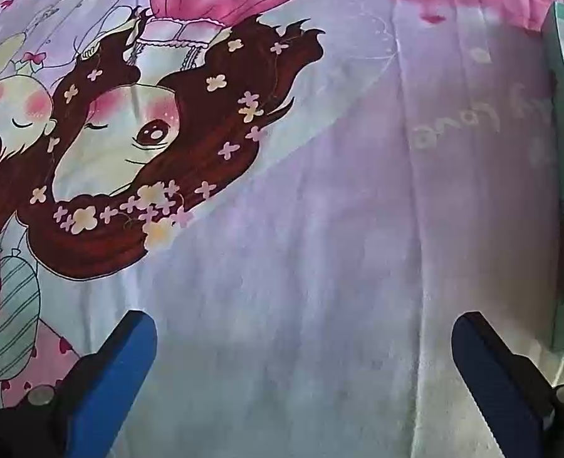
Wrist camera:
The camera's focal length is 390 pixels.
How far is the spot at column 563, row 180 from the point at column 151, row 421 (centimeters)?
Going straight from the spot at column 563, row 180 to the point at column 151, row 421 covers 23.2 cm.
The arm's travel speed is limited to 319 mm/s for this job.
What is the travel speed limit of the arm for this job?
319 mm/s
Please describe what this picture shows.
Two blue gripper fingers extend over a pale lavender cloth printed with cartoon figures, one of which has long brown hair decorated with small flowers, while a pale green object stands at the right edge.
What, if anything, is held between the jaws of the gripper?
Nothing
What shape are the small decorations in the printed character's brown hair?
Flower-shaped
